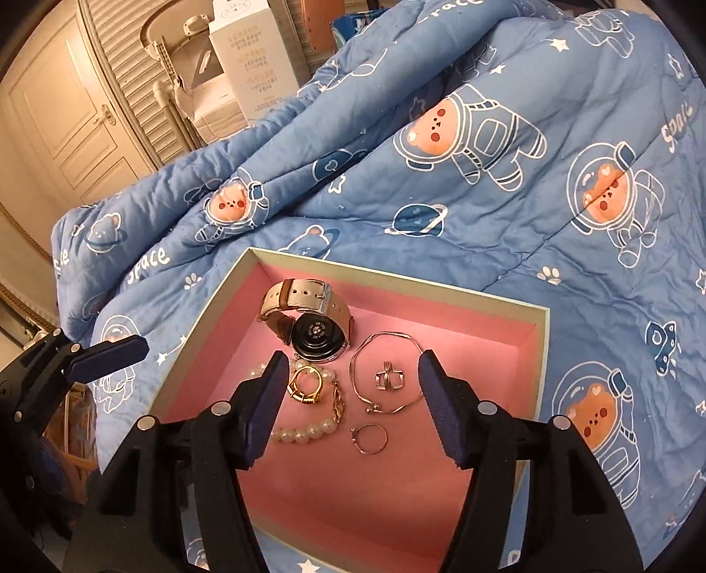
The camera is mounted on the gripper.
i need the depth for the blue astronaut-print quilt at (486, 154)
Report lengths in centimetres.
The blue astronaut-print quilt at (486, 154) lies at roughly 16 cm from the camera.
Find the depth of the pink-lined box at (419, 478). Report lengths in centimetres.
The camera's distance to the pink-lined box at (419, 478) comes out to 12 cm.
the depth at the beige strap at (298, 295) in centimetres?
The beige strap at (298, 295) lies at roughly 14 cm from the camera.
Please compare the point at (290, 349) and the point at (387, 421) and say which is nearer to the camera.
Checking the point at (290, 349) against the point at (387, 421), the one with less depth is the point at (387, 421).
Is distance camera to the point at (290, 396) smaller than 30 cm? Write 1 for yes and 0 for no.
1
